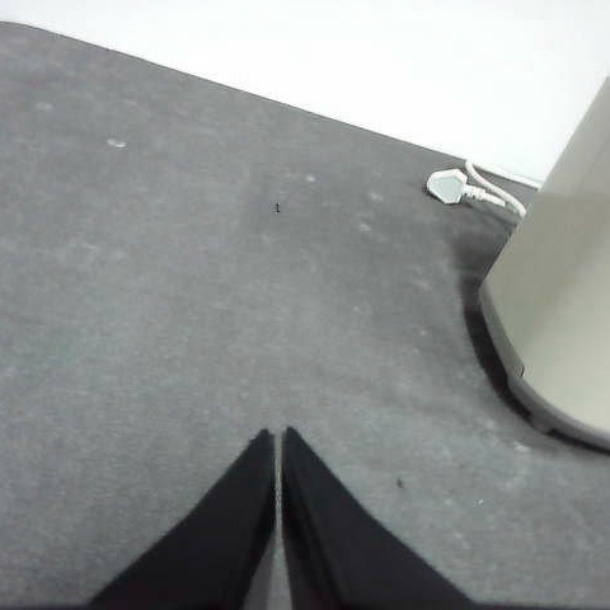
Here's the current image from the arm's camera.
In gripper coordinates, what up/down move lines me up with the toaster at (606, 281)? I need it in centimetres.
down: 2.1 cm
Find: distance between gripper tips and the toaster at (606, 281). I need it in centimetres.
24.1 cm
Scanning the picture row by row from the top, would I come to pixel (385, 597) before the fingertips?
no
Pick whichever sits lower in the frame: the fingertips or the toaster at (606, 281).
the fingertips
